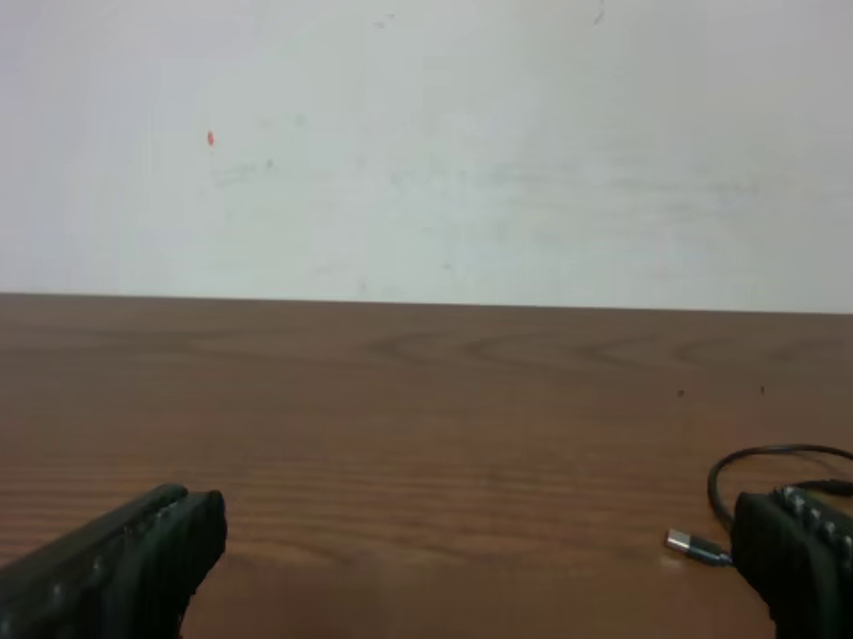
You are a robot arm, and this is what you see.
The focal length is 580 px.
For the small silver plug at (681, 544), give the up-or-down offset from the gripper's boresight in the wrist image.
19.6 centimeters down.
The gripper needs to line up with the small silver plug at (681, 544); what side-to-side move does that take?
11.6 centimeters to the right.
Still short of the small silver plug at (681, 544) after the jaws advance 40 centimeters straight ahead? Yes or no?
No.
